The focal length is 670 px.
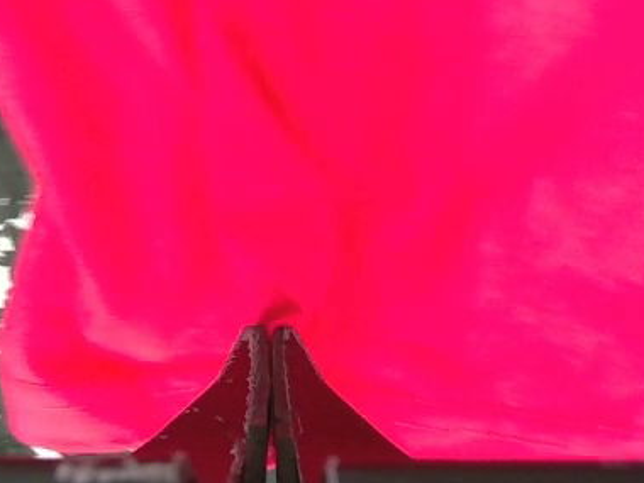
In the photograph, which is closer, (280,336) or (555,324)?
(280,336)

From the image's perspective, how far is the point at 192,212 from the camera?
6.34 inches

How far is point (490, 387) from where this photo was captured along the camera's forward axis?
168 millimetres

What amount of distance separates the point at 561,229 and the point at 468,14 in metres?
0.05

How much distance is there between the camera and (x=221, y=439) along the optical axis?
0.08 meters

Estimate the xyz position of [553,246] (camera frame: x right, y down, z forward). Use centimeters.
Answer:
(5.5, 0.1, 16.2)

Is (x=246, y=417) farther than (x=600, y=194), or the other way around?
(x=600, y=194)

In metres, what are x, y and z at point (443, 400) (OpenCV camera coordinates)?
(0.030, 0.040, 0.169)

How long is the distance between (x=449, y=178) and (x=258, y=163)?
0.04 meters

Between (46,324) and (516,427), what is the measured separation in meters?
0.12

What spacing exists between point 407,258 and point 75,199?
0.08m

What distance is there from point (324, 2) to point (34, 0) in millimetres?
66

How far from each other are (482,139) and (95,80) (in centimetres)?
9.1

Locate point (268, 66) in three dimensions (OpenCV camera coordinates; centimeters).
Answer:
(-1.2, -4.0, 15.4)

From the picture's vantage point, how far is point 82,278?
163 millimetres

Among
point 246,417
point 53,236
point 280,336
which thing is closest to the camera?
point 246,417

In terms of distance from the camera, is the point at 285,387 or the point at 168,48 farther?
the point at 168,48

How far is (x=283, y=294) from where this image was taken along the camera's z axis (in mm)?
162

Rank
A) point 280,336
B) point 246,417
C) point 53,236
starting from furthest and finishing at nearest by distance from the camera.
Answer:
point 53,236
point 280,336
point 246,417

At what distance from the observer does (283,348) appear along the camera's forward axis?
129mm

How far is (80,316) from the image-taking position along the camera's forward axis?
0.550 feet

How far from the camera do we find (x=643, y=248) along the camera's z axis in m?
0.16

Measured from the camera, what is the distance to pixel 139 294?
0.17 m
